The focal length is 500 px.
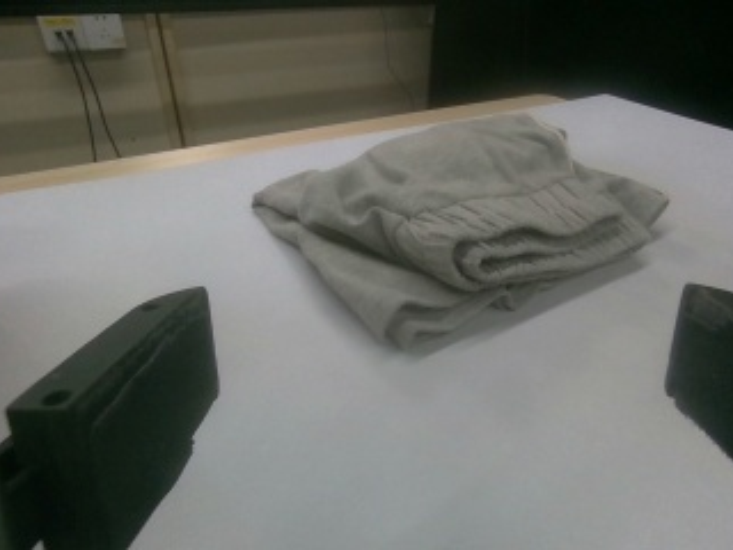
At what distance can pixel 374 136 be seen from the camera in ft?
1.547

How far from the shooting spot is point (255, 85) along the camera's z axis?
1497 millimetres

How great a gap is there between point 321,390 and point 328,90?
156.4 cm

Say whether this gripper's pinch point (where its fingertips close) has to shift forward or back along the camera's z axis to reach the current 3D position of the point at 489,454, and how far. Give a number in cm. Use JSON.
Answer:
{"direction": "forward", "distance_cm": 7.0}

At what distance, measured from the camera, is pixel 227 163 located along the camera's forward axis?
41.0 centimetres

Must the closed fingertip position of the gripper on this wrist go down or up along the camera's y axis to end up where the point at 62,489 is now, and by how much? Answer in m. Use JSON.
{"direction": "down", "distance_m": 0.019}

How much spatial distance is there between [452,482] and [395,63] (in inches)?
67.81

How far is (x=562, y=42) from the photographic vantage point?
1.408 m

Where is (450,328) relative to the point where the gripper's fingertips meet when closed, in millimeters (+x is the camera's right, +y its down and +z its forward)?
(24, 19, 122)

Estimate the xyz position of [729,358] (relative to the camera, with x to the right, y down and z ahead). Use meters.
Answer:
(0.057, 0.013, 0.074)

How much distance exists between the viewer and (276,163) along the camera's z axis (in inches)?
16.20

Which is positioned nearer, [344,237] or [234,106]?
[344,237]

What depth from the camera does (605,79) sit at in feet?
4.310

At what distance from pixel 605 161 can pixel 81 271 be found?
0.414 meters

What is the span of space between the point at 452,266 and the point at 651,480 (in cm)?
11.3

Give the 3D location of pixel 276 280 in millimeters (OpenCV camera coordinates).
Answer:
(-49, 3, 274)

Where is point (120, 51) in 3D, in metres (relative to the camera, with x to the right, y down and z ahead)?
(-0.612, -0.557, 1.257)

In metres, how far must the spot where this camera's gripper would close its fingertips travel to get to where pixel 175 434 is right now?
0.060

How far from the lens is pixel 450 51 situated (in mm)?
1476

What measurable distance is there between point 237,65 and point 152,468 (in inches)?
60.92

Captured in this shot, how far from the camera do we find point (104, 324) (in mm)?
242

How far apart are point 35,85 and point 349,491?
1.377 metres

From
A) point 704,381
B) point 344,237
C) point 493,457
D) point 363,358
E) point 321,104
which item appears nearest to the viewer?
point 704,381

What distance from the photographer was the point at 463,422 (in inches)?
7.61

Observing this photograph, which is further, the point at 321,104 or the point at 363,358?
the point at 321,104

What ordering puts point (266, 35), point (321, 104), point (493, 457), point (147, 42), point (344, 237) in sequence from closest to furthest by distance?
1. point (493, 457)
2. point (344, 237)
3. point (147, 42)
4. point (266, 35)
5. point (321, 104)
